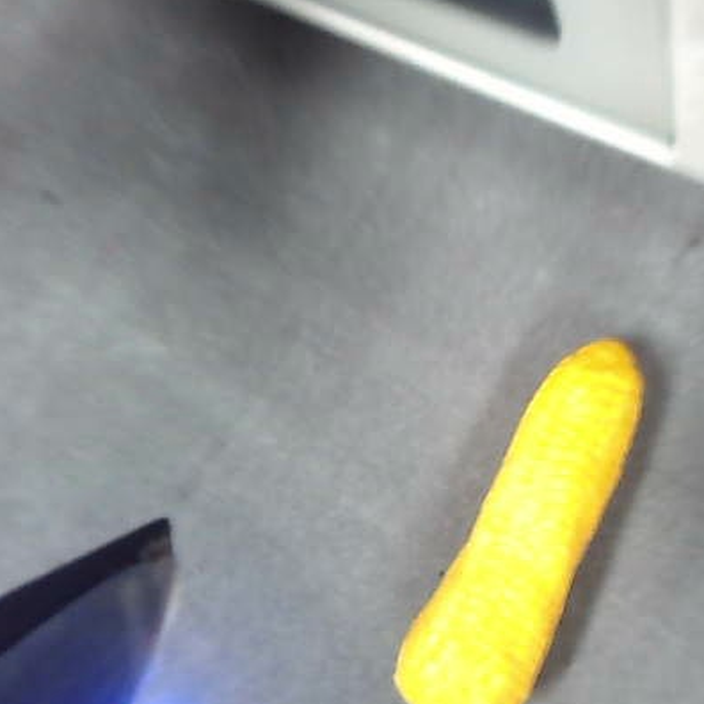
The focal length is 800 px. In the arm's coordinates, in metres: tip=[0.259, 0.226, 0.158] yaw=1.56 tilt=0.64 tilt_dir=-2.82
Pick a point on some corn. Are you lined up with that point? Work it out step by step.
Corn: at (473, 651)
Where the gripper would land if it went straight down: (561, 560)
Offset right in the picture ~ -0.023 m
Offset up in the picture ~ -0.027 m
Picture right, in the arm's axes = (cos(yaw), sin(yaw)) = (cos(1.56), sin(1.56)) = (0.011, 1.000)
Picture up, in the arm's axes = (-sin(yaw), cos(yaw)) = (-1.000, 0.011)
Move = offset right * picture right + offset up * picture up = -0.023 * (0.011, 1.000) + (-0.027) * (-1.000, 0.011) = (0.027, -0.023) m
New position = tip + move = (0.259, 0.226) + (0.027, -0.023) = (0.286, 0.203) m
Length of the move = sqrt(0.027**2 + (-0.023)**2) = 0.035 m
Lined up (within 0.02 m)? 0.035 >= 0.02, so no
